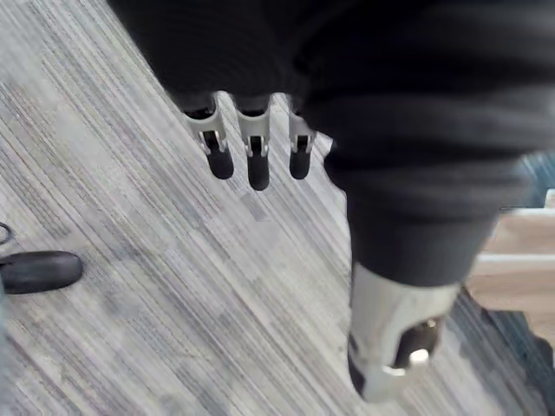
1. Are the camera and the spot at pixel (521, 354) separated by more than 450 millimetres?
Yep.
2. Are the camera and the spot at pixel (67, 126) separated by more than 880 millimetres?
Nope.
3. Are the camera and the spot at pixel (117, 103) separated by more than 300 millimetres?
Yep.
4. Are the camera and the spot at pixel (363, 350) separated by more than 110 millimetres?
Nope.
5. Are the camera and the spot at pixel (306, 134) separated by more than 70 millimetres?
Yep.
